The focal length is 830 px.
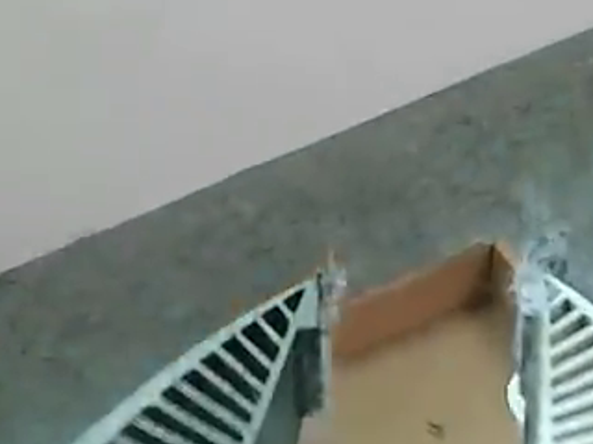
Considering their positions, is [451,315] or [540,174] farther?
[540,174]

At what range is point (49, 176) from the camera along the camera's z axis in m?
0.490

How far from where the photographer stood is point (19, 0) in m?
0.419

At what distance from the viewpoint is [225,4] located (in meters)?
0.463

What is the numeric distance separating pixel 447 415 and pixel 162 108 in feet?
0.771

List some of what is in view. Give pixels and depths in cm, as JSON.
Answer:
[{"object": "box", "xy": [419, 437], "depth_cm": 40.1}]

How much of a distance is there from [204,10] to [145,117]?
0.073 m

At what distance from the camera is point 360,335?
427 millimetres

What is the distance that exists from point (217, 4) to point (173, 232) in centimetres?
14.2

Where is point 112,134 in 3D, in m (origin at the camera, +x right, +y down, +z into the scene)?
(-0.106, -0.051, 0.488)

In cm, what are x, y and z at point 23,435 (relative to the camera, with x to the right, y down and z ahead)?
(-13.8, 10.8, 44.1)

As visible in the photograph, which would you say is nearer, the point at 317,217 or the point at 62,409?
the point at 62,409

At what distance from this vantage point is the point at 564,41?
574 mm

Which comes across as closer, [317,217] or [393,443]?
[393,443]

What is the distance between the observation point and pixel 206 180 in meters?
0.535

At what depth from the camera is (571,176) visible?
1.610ft

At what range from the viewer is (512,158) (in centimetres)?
50.9
